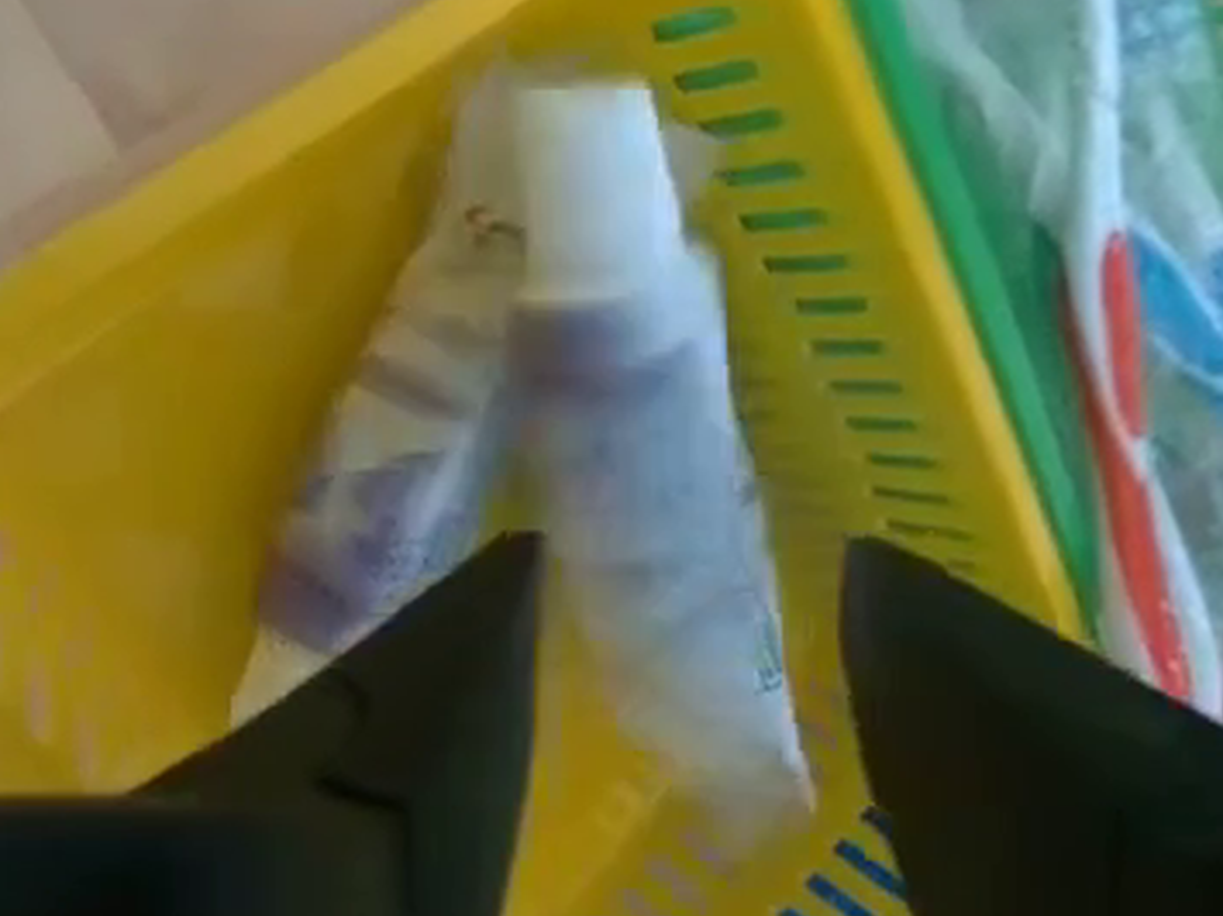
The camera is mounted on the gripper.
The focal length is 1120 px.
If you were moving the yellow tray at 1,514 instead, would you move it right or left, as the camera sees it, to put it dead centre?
Right.
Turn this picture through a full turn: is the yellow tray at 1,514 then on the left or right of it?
Left.
